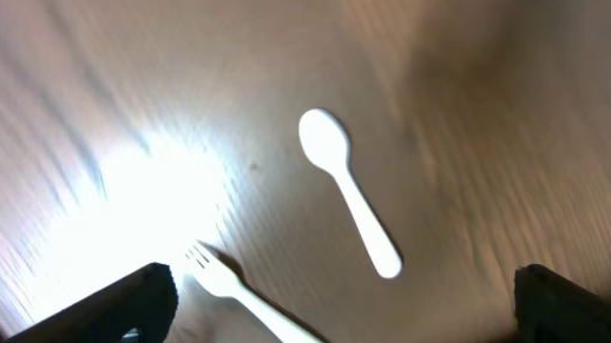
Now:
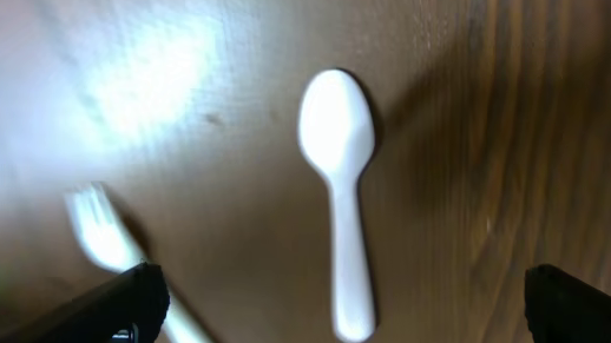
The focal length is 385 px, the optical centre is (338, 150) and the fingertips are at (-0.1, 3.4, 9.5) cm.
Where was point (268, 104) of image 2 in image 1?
[282, 144]
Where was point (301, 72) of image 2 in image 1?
[293, 120]
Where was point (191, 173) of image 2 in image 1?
[249, 207]
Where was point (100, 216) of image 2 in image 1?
[202, 262]
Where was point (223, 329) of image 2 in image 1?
[307, 317]
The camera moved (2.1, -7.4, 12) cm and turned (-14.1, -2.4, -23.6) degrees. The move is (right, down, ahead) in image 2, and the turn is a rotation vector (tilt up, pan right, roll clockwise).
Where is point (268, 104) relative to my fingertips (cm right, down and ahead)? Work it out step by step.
Match in image 1: (282, 144)
Lens distortion: small
Without the rotation = (282, 144) rotated by (14.1, 2.4, 23.6) degrees = (323, 30)
Shift in y = 30 - 104 = -74 px
Pixels from centre = 30 - 150 = -120 px
Depth = (focal length * move down - pixels from centre * move ahead) / shift = (385 * (-7.4) - (-120) * 12) / (-74) = (-2849 - (-1440)) / (-74) = -1409 / (-74) = 19.0 cm
Right of the camera = (x - centre x) * depth / focal length = (268 - 338) * 19.0 / 385 = -3.5 cm
Down from the camera = (y - centre y) * depth / focal length = (104 - 150) * 19.0 / 385 = -2.3 cm
From the fingertips = (right, down, depth) - fingertips = (-3.5, -2.3, 19.0) - (-0.1, 3.4, 9.5) = (-3.4, -5.7, 9.5) cm
Would closing now pinch that exact spot? no
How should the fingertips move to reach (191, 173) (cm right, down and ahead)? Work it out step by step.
Match in image 1: (249, 207)
Lens distortion: small
Without the rotation = (249, 207) rotated by (14.1, 2.4, 23.6) degrees = (269, 77)
Shift in y = 77 - 173 = -96 px
Pixels from centre = 77 - 150 = -73 px
Depth = (focal length * move down - pixels from centre * move ahead) / shift = (385 * (-7.4) - (-73) * 12) / (-96) = (-2849 - (-876)) / (-96) = -1973 / (-96) = 20.6 cm
Right of the camera = (x - centre x) * depth / focal length = (191 - 338) * 20.6 / 385 = -7.9 cm
Down from the camera = (y - centre y) * depth / focal length = (173 - 150) * 20.6 / 385 = 1.2 cm
From the fingertips = (right, down, depth) - fingertips = (-7.9, 1.2, 20.6) - (-0.1, 3.4, 9.5) = (-7.8, -2.2, 11.1) cm
Would closing now pinch that exact spot? no
